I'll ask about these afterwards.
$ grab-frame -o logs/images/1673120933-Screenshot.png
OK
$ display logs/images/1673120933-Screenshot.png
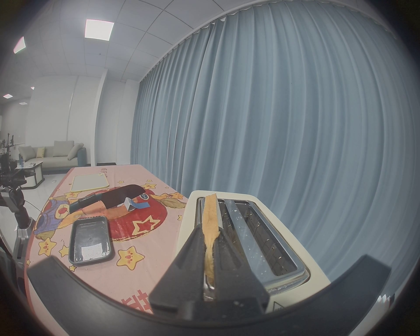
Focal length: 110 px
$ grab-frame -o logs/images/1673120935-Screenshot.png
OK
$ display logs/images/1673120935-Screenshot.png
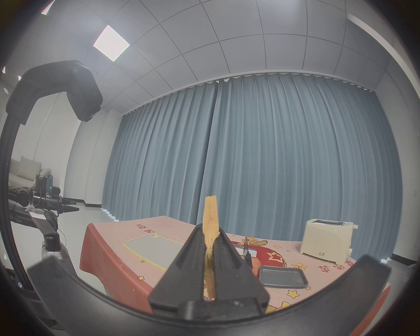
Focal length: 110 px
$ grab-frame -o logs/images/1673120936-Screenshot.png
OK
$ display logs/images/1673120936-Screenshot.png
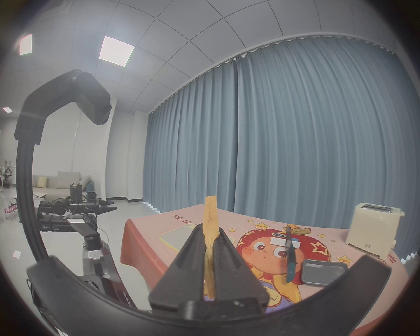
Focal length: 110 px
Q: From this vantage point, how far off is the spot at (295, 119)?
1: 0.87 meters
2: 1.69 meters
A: 1
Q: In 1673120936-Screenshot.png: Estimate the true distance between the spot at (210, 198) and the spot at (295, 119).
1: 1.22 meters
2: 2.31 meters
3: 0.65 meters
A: 1
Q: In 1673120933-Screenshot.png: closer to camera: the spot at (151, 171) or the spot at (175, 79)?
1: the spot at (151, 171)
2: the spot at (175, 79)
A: 2
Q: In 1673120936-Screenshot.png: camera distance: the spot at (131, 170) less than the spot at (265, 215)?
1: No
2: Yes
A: 1
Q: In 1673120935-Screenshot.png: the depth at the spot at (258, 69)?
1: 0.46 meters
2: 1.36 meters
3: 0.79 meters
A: 2
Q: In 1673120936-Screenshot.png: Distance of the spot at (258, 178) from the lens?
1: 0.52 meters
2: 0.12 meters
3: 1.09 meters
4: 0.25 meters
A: 3
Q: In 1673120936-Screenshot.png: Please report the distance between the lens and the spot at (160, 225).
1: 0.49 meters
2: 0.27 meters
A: 1
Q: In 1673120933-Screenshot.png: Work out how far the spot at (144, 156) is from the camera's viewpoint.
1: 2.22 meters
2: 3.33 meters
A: 1
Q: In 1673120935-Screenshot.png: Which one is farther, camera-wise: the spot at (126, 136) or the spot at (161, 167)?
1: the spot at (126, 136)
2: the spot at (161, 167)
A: 1
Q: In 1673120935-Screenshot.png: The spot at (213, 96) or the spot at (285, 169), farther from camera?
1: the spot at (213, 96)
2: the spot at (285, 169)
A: 1
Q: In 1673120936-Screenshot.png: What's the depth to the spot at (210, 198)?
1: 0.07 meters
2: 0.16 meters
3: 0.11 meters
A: 3
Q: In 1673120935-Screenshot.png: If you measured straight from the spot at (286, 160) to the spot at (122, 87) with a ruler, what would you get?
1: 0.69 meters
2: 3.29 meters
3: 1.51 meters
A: 2
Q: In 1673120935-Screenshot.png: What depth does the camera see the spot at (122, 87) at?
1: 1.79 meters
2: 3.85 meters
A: 1
